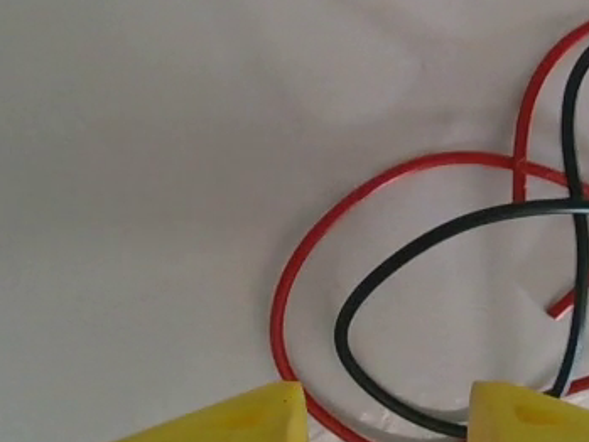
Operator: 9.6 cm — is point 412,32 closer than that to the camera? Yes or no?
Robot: no
